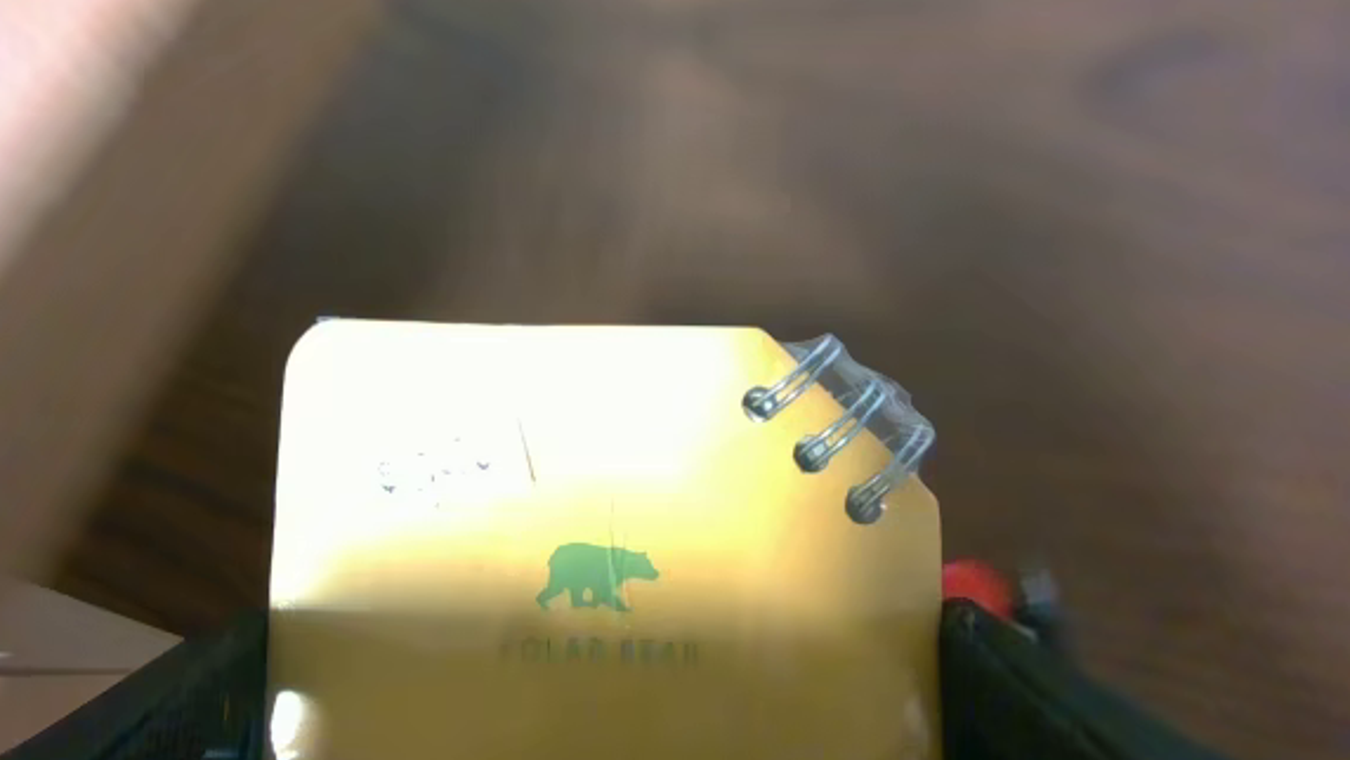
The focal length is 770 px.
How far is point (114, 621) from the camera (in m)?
0.200
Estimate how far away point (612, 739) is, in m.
0.081
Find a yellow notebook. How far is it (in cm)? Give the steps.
Position in the image: (605, 551)
Edges: (275, 565), (938, 575)
Apparent size = sqrt((938 - 275)**2 + (575 - 565)**2) = 663 px
Real size ~ 7.4 cm
Distance = focal length * real size / apparent size = 770 * 7.4 / 663 = 8.6 cm
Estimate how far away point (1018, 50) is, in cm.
25.4
